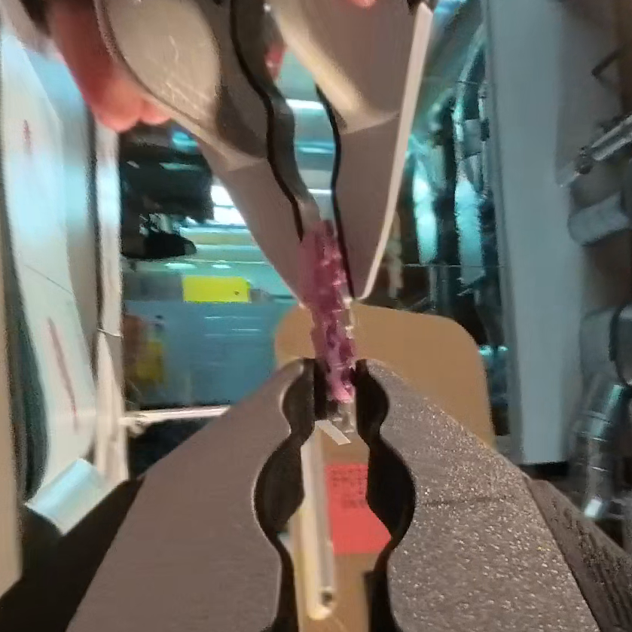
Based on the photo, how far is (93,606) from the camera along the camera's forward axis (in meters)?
0.071

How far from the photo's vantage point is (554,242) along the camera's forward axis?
3348mm

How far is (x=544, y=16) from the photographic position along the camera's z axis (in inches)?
142.27

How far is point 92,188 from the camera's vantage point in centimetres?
50.7

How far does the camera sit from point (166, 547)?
0.263ft

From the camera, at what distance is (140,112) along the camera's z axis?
0.148 m

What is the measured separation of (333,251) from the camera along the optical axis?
15.3 cm

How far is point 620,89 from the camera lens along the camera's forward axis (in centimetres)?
360.0
